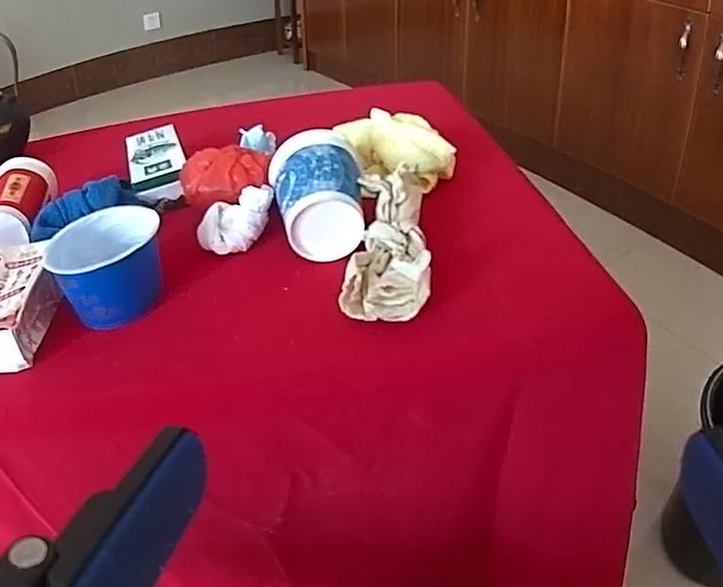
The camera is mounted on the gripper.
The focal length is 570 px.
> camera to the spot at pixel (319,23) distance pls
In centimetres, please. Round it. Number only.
228
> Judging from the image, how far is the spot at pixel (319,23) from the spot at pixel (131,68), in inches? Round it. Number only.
41
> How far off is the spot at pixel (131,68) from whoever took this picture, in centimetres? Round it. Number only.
256
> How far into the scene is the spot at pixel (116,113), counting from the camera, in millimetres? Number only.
2248
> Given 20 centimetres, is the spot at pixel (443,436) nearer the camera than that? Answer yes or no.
No.
